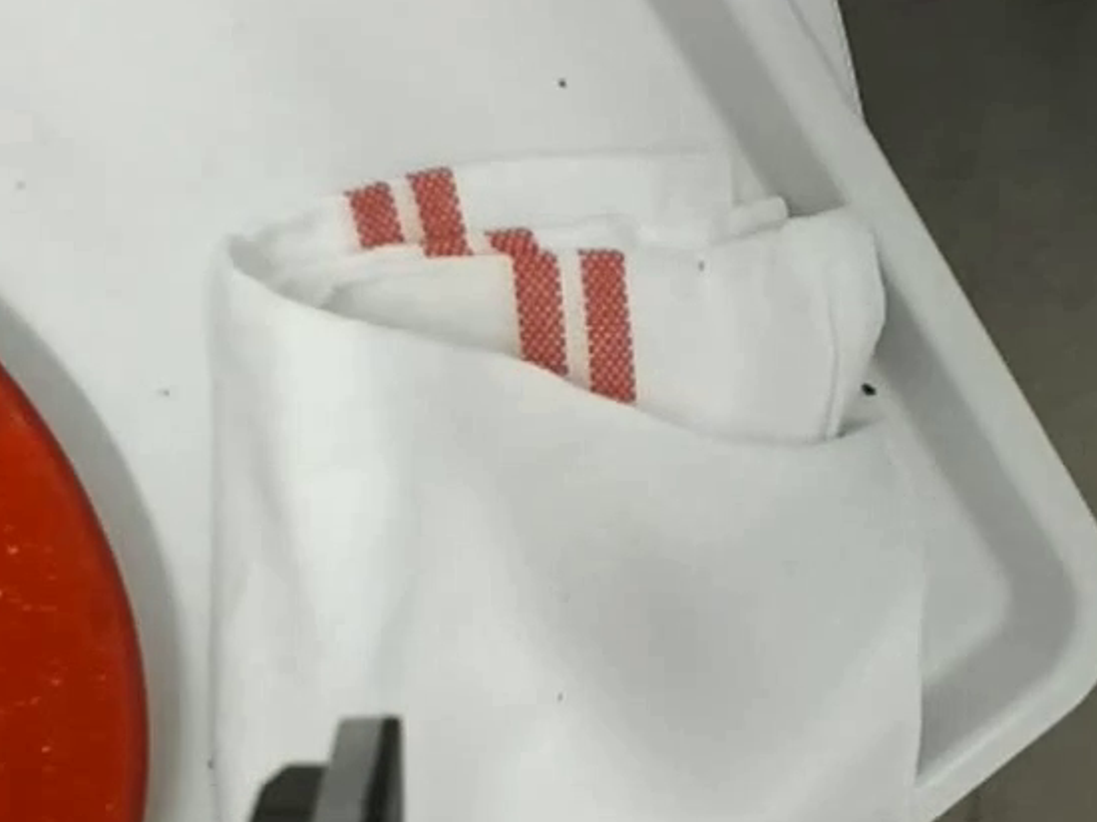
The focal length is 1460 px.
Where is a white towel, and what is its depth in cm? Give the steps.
Position in the image: (569, 555)
Edges: (216, 569), (920, 569)
Span in the image = 920 - 216 = 704 px
Actual span: about 16.7 cm
Depth = focal length * actual span / span in the image = 1460 * 16.7 / 704 = 34.6 cm
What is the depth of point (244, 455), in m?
0.320
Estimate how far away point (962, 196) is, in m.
1.142
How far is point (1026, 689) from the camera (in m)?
0.359
